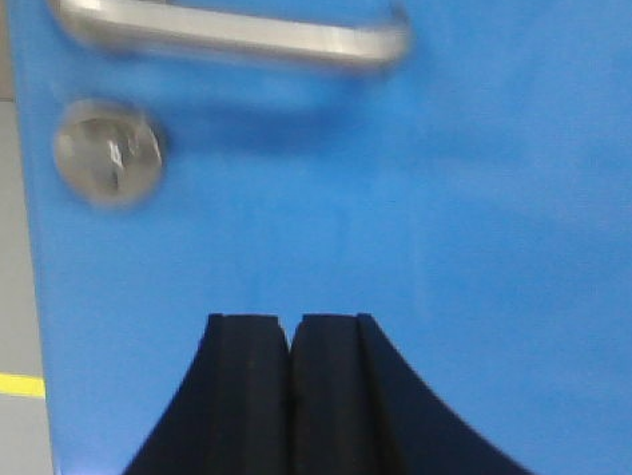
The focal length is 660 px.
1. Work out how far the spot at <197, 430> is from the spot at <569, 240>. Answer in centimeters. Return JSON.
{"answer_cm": 30.7}
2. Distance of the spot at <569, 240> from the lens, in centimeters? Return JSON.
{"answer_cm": 35.6}
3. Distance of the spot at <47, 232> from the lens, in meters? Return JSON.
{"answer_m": 0.367}
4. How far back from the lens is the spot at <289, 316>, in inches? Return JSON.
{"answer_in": 15.2}
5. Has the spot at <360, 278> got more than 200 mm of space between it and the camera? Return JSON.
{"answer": true}
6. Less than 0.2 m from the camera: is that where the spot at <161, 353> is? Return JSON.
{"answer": false}
